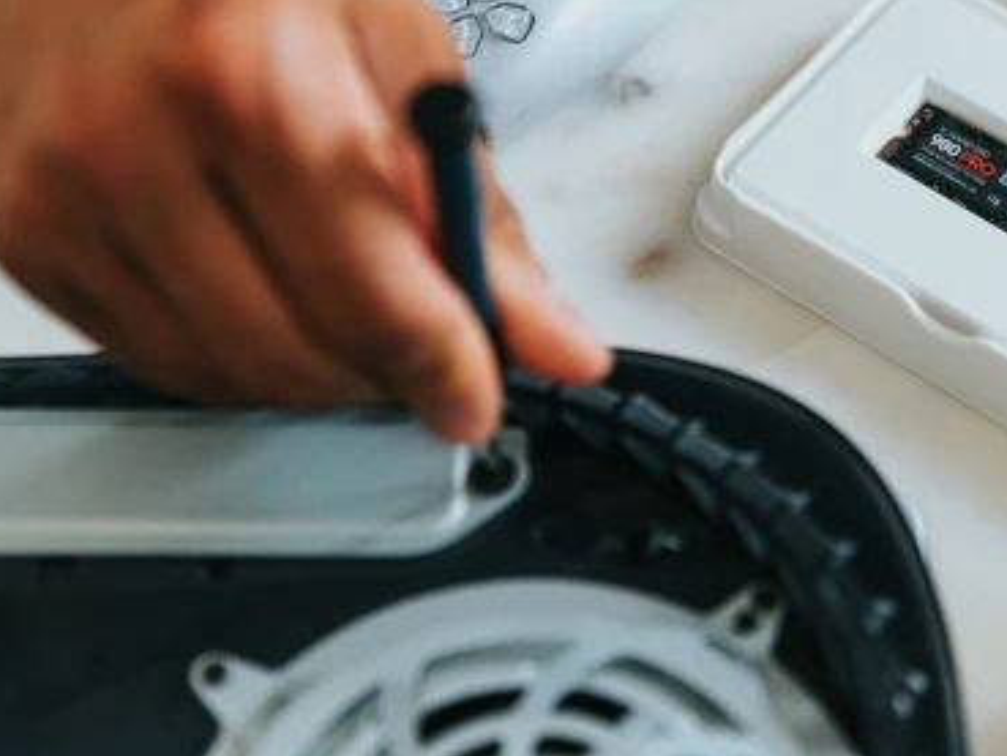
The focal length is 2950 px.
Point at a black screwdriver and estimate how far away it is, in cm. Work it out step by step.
Position in the image: (465, 233)
Endpoints: (443, 85), (498, 489)
Apparent size = sqrt((498 - 443)^2 + (489 - 85)^2) = 408 px
True size: about 6.5 cm
Depth = focal length * true size / apparent size = 2950 * 6.5 / 408 = 47.0 cm
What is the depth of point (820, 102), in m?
0.669
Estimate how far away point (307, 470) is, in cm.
53.6
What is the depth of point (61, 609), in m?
0.536
